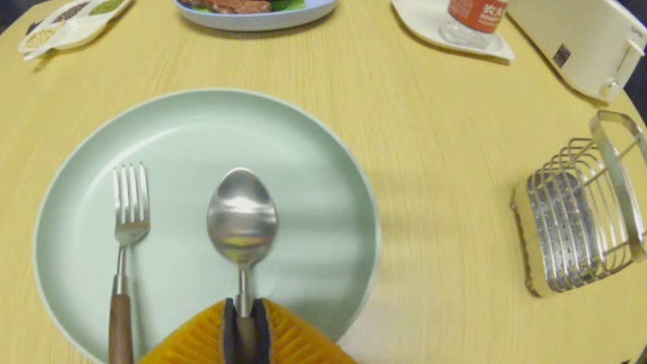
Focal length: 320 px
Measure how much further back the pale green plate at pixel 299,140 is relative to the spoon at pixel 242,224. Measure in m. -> ~0.034 metres
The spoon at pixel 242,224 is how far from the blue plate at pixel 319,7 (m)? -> ~0.255 metres
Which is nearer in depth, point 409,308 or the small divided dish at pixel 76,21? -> point 409,308
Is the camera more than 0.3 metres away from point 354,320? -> no
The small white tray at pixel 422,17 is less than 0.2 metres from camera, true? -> no
